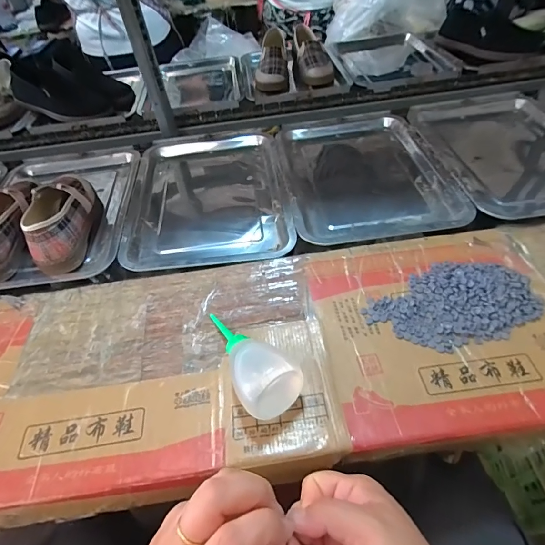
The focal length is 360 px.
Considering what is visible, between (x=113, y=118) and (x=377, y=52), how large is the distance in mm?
1000

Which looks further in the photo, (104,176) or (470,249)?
(104,176)

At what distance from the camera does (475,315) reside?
420 mm

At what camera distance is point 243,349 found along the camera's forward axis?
364 millimetres

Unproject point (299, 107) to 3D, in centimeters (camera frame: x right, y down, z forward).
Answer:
(6.9, -41.5, 89.3)

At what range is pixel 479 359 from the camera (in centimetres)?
39.2

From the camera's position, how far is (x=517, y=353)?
0.39 meters

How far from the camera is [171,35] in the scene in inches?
60.27

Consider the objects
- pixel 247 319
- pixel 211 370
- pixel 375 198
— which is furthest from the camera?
pixel 375 198

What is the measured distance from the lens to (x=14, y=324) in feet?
1.57

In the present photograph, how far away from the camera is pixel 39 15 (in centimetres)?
174.7

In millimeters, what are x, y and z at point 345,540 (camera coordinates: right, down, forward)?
(47, 173, 228)

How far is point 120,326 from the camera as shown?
0.46 m

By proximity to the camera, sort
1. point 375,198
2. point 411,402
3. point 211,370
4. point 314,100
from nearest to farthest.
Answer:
1. point 411,402
2. point 211,370
3. point 375,198
4. point 314,100

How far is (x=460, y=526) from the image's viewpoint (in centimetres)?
39.5

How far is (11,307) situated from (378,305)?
19.88 inches

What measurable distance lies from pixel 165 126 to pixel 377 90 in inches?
20.83

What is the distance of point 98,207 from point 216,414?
1.470 ft

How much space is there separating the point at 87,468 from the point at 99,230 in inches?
15.35

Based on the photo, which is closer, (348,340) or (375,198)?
(348,340)

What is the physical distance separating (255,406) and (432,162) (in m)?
0.53

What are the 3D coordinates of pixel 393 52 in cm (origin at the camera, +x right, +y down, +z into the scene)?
(44.5, -80.9, 130.3)

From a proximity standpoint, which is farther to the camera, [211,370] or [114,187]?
[114,187]
